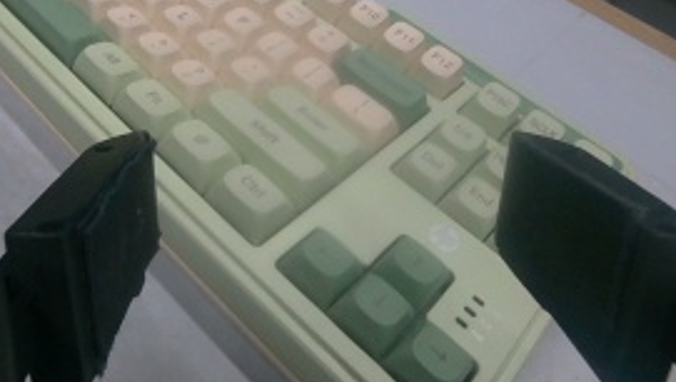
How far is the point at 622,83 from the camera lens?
0.34 metres

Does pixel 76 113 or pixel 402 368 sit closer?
pixel 402 368

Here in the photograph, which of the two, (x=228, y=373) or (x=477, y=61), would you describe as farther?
(x=477, y=61)

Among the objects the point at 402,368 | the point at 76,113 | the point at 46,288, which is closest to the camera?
the point at 46,288

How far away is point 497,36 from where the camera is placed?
331 mm

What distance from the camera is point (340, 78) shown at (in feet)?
0.68

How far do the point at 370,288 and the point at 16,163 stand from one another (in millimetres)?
122

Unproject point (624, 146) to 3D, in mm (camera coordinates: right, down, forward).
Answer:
(146, -24, 291)

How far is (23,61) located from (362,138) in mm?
121

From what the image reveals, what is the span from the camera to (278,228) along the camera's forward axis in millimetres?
159

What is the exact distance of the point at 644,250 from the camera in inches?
2.90

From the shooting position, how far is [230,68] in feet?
0.61

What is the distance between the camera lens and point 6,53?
178 mm

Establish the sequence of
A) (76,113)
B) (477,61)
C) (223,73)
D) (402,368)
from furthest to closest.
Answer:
(477,61) → (223,73) → (76,113) → (402,368)

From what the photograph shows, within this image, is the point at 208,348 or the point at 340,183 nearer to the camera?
the point at 208,348

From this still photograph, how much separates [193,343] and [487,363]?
8.0 centimetres

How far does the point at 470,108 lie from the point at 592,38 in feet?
0.67

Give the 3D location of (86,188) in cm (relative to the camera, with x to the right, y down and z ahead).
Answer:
(-3.6, 0.0, 7.3)

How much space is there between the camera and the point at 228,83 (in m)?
0.19

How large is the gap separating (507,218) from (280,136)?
0.294 feet

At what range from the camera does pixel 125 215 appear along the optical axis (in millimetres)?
80

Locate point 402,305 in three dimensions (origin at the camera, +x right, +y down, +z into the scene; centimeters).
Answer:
(1.7, 3.0, 14.7)

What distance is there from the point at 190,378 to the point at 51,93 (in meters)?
0.10
